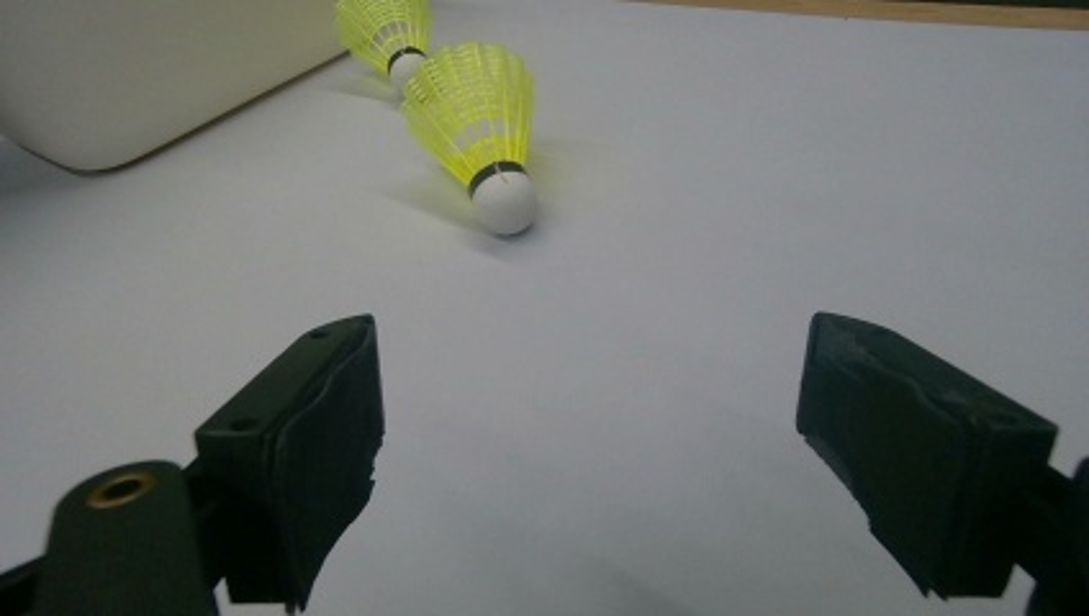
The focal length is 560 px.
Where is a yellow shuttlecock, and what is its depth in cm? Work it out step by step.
Position in the image: (466, 106)
Edges: (420, 141), (528, 138)
Span in pixels = √((528 − 420)² + (141 − 138)²) = 108 px
Physical span ≈ 4.9 cm
Depth = focal length × physical span / span in pixels = 560 × 4.9 / 108 = 25.4 cm
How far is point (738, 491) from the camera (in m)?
0.15
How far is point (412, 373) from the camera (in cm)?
19.2
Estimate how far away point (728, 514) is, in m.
0.14
